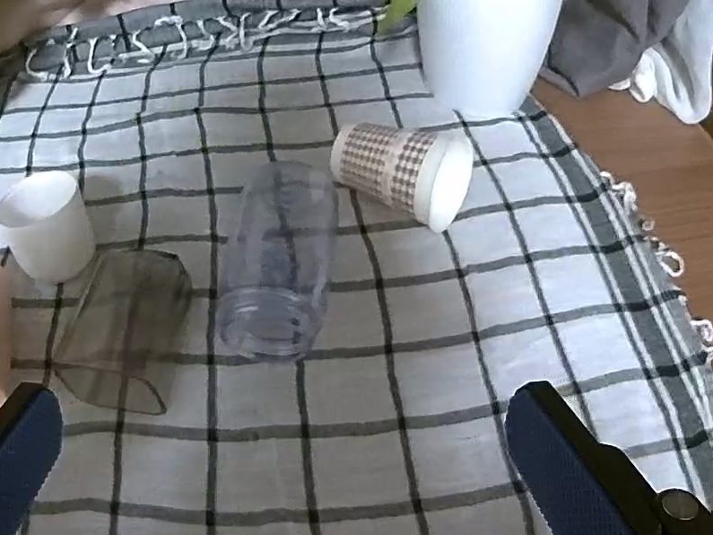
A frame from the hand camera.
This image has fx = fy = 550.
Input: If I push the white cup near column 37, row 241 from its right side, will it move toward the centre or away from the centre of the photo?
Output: Away from the centre
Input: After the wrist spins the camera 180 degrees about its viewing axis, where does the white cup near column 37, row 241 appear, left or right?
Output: Right
